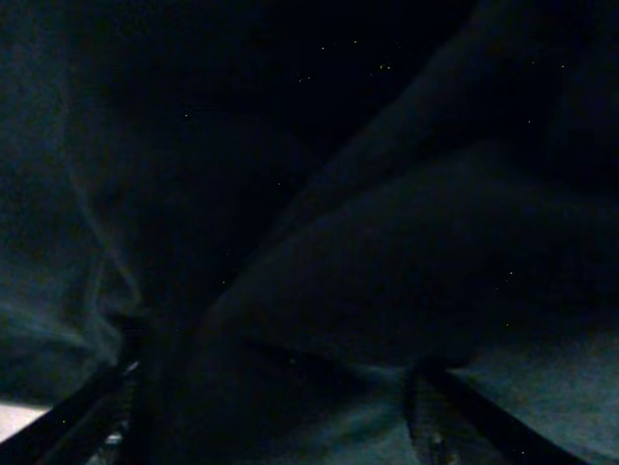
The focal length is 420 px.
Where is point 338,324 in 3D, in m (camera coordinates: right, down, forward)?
(0.007, 0.022, 0.101)

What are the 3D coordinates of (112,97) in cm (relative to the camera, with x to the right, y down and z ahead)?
(-5.1, -3.5, 10.4)

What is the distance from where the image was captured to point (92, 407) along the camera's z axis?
6.9 cm

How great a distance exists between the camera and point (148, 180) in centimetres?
10.8

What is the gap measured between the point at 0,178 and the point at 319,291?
0.100 metres

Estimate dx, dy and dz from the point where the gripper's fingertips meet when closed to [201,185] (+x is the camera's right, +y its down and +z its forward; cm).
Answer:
(-2.1, -4.7, 1.4)

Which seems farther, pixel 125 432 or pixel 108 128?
pixel 108 128

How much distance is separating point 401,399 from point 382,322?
2.4 centimetres

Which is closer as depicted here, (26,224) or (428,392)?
(428,392)

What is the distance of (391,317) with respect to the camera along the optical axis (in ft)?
0.330

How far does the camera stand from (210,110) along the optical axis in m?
0.103

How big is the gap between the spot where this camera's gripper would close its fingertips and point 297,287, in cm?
2.3

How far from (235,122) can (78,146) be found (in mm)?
45

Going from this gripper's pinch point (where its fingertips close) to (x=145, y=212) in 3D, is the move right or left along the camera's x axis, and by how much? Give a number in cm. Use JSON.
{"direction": "left", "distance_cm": 3.6}

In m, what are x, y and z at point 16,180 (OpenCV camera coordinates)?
(-0.087, -0.015, 0.116)

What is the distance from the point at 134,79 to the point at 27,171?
1.81 inches

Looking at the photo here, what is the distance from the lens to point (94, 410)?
2.74 inches

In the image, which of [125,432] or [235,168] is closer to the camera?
[125,432]

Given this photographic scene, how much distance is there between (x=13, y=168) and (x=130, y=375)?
75mm

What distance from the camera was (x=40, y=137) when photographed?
111 mm

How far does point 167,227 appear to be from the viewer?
11.0 cm

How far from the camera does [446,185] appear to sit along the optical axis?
0.308ft

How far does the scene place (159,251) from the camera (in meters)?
0.111
